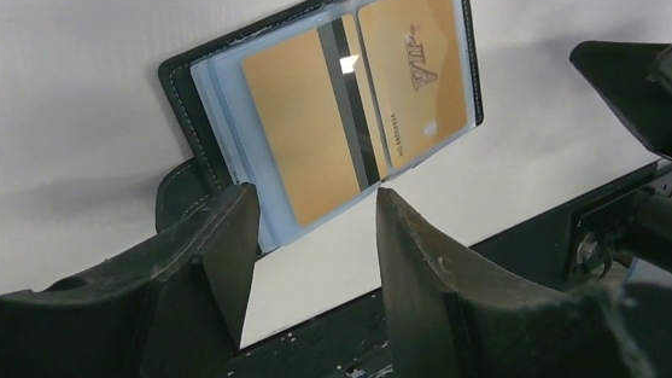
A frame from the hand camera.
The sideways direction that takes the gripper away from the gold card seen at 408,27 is left.
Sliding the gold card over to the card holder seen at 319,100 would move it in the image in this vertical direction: down.
